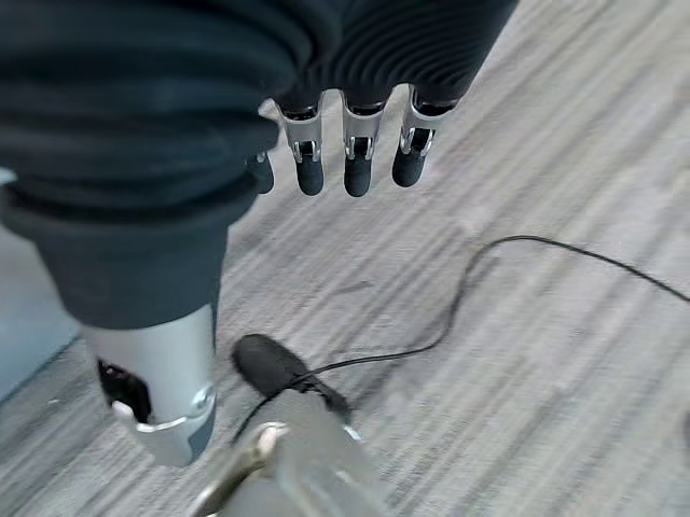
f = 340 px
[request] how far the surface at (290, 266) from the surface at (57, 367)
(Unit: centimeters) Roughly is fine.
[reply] roughly 34 centimeters
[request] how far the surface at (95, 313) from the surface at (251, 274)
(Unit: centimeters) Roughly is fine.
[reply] roughly 44 centimeters
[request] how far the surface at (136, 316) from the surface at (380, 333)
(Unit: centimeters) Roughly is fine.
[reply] roughly 44 centimeters
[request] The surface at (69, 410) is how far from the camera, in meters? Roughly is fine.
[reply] roughly 0.44 meters
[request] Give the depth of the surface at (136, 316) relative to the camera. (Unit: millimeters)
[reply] roughly 65 millimeters
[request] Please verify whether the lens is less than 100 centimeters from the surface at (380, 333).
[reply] yes
